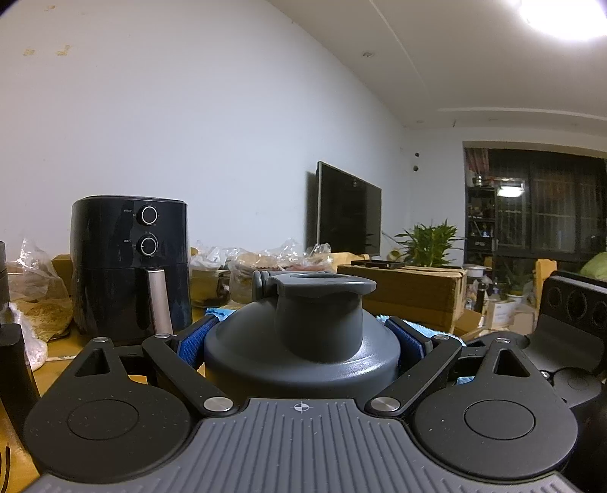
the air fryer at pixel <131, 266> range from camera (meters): 0.446
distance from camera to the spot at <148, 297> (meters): 0.434
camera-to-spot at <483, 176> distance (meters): 3.091
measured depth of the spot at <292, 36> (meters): 1.425
